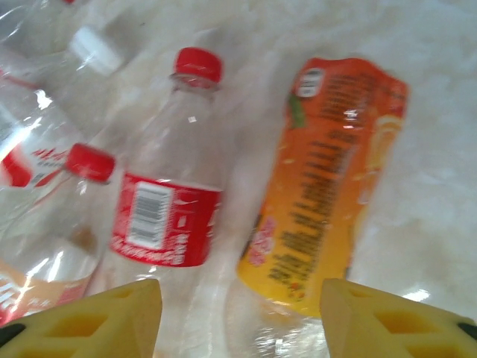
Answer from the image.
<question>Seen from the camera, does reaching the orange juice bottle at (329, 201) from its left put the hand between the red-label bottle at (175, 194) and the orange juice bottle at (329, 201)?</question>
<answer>yes</answer>
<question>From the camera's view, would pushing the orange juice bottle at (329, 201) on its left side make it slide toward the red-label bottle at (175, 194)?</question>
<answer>no</answer>
